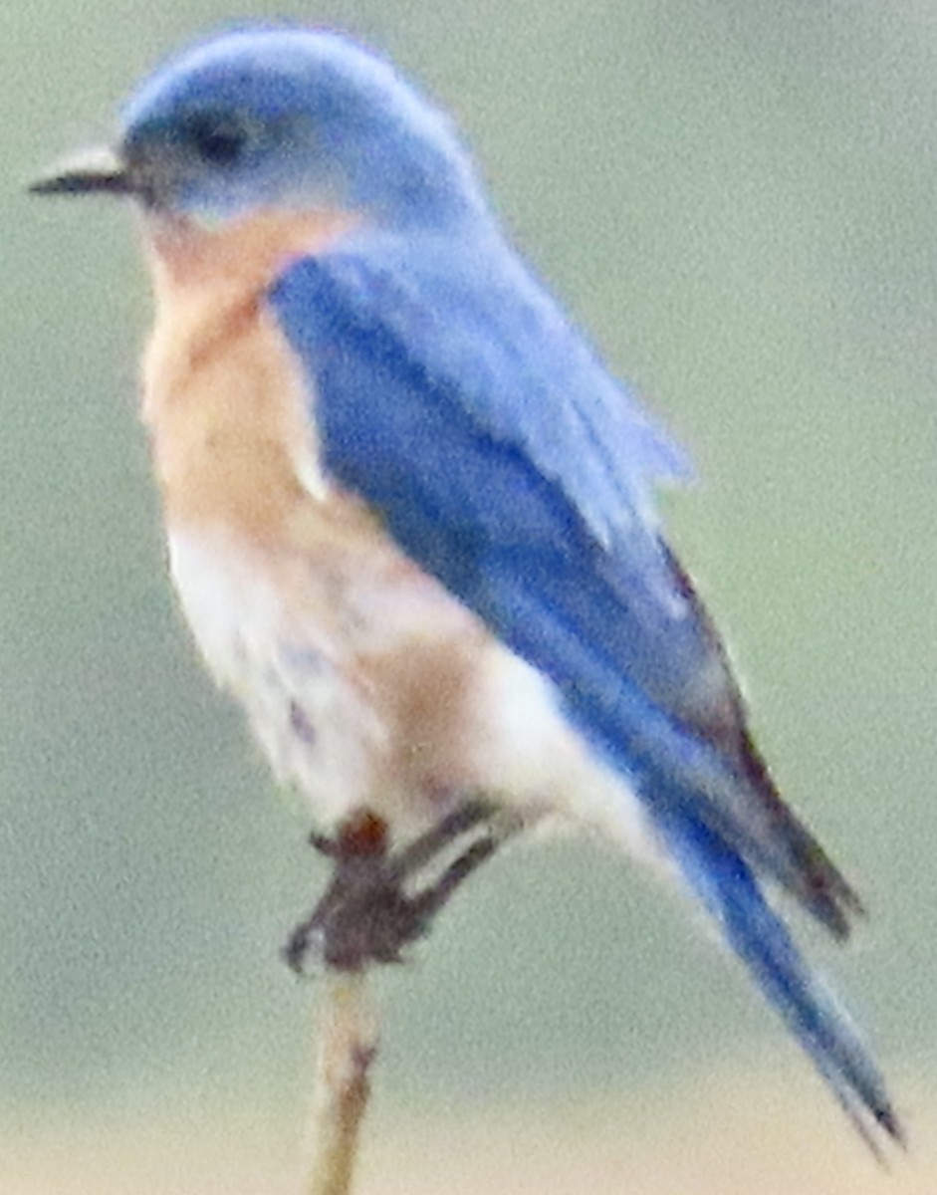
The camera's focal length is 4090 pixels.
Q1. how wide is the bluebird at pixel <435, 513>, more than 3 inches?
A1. no

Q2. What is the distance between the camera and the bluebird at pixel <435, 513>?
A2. 47.3 centimeters, roughly.

